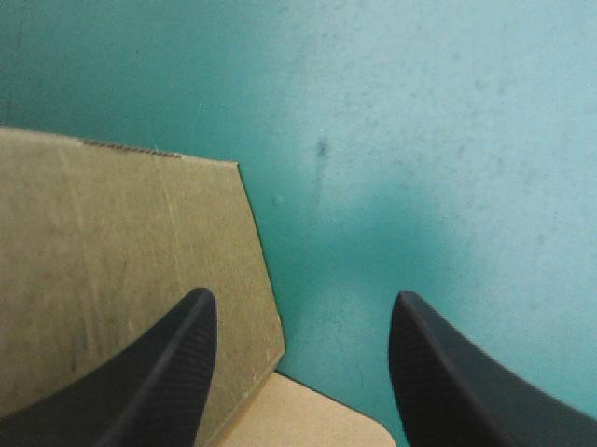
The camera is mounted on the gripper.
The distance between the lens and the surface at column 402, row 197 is twenty-three centimetres.
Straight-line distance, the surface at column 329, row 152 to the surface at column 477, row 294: ten centimetres.
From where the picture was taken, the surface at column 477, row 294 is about twenty-three centimetres away.
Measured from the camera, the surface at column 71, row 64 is twenty-seven centimetres away.
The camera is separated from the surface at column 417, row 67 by twenty-three centimetres.
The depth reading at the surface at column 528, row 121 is twenty-two centimetres.
